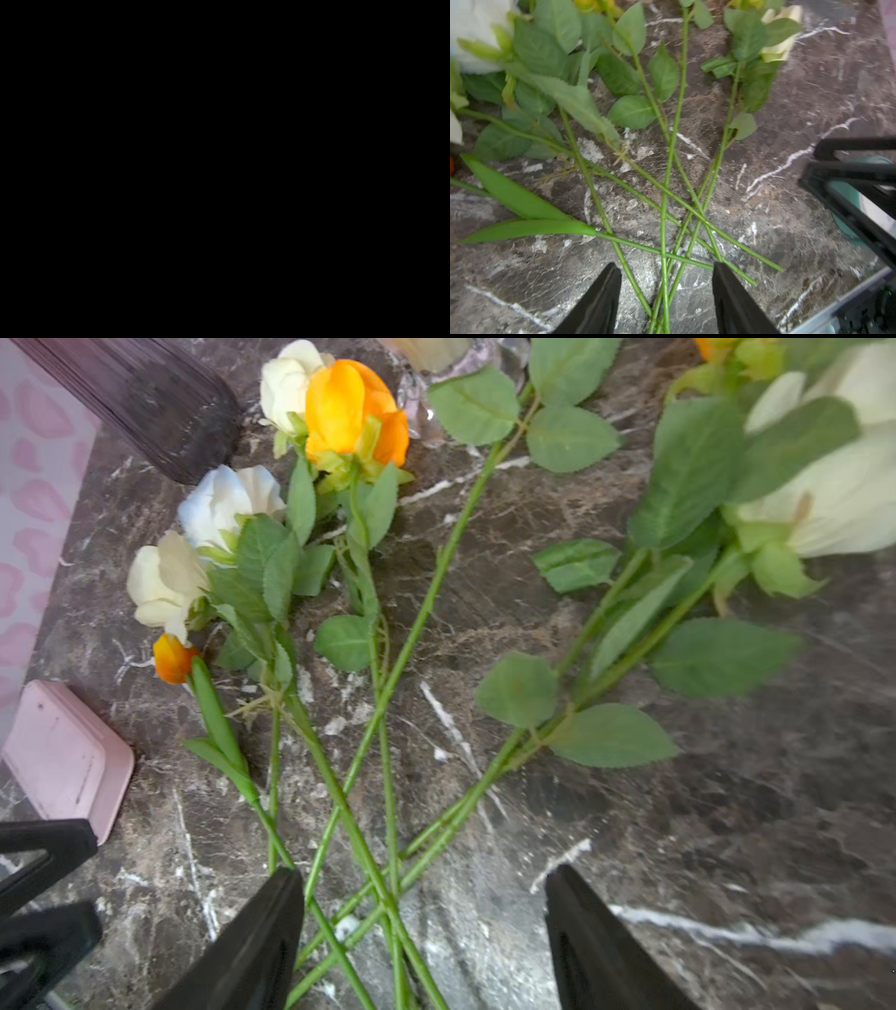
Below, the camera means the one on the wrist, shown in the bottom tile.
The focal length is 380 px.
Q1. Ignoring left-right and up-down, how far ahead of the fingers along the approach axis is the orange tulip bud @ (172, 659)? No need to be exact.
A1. Roughly 8 inches.

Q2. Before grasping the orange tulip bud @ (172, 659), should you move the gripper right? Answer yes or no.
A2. No

